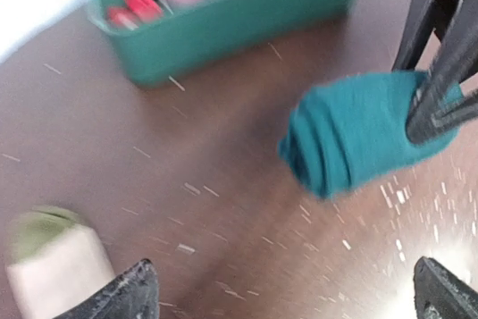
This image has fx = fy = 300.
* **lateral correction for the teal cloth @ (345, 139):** Right
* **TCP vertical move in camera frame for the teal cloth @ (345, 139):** Up
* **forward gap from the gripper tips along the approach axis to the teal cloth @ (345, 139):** 4.6 centimeters
